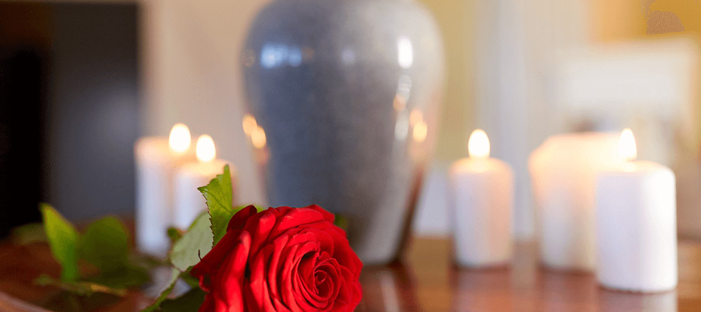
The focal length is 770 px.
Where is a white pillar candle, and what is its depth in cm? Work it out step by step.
Position in the image: (637, 225)
Opposite edges: (628, 129), (639, 290)
Size in the image = √((639 − 628)² + (290 − 129)²) = 161 px
Actual size ≈ 10.9 cm
Depth = focal length × actual size ÷ size in the image = 770 × 10.9 ÷ 161 = 52.1 cm
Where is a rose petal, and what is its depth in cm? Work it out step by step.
Position in the image: (214, 260)
Opposite edges: (199, 286), (236, 230)
Size in the image = √((236 − 199)² + (286 − 230)²) = 67 px
Actual size ≈ 3.6 cm
Depth = focal length × actual size ÷ size in the image = 770 × 3.6 ÷ 67 = 41.4 cm
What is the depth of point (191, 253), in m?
0.47
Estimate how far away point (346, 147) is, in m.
0.62
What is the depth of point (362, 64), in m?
0.61
